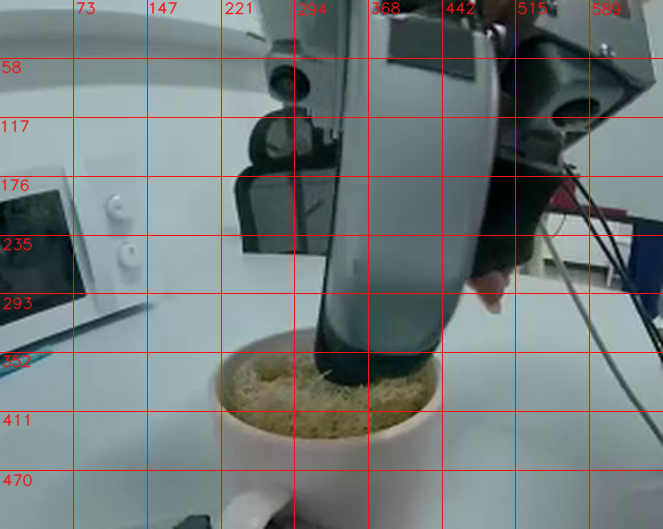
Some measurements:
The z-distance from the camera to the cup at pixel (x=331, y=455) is nine centimetres.
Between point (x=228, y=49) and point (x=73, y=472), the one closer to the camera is point (x=73, y=472).
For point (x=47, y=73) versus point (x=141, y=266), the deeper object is point (x=47, y=73).
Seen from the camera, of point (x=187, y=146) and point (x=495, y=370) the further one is point (x=187, y=146).
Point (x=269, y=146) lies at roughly ninety-six centimetres from the camera.
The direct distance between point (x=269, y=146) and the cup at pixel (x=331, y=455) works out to ninety-six centimetres.
